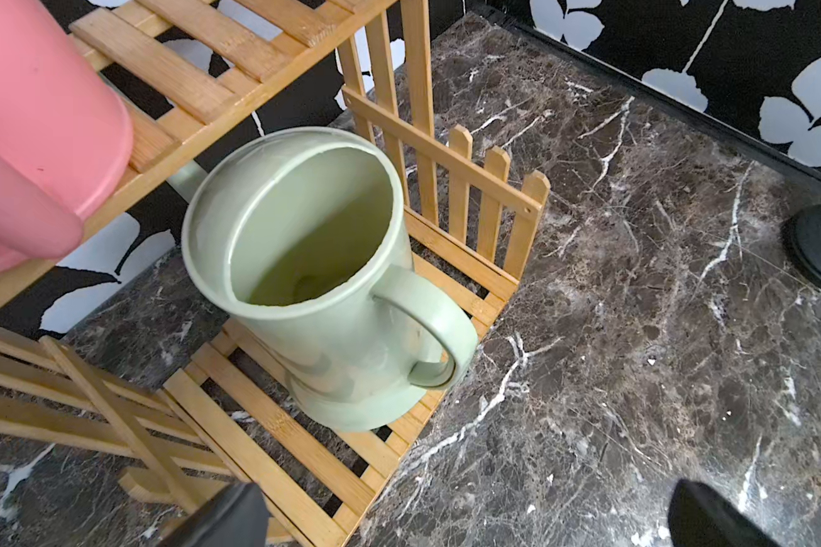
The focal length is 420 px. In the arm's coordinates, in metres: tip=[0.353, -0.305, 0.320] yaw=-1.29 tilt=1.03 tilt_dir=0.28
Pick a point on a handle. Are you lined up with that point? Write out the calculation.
Handle: at (402, 286)
Spot straight below the gripper: (463, 530)
Gap right in the picture ≈ -0.030 m
Gap up in the picture ≈ 0.093 m
Picture right, in the arm's axes = (cos(yaw), sin(yaw)) = (cos(-1.29), sin(-1.29)) = (0.277, -0.961)
Picture up, in the arm's axes = (-sin(yaw), cos(yaw)) = (0.961, 0.277)
Move = gap right * picture right + gap up * picture up = -0.030 * (0.277, -0.961) + 0.093 * (0.961, 0.277) = (0.081, 0.055) m
Target = tip + move = (0.353, -0.305) + (0.081, 0.055) = (0.434, -0.250) m
Length of the move = sqrt(0.081^2 + 0.055^2) = 0.098 m
Lined up (within 0.02 m)? 0.098 >= 0.02, so no
